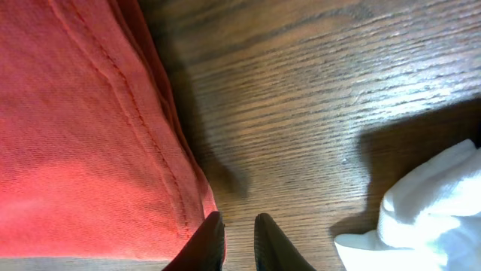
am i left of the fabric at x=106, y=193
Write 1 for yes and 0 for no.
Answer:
0
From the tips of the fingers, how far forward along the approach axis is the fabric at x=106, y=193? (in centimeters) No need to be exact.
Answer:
2 cm
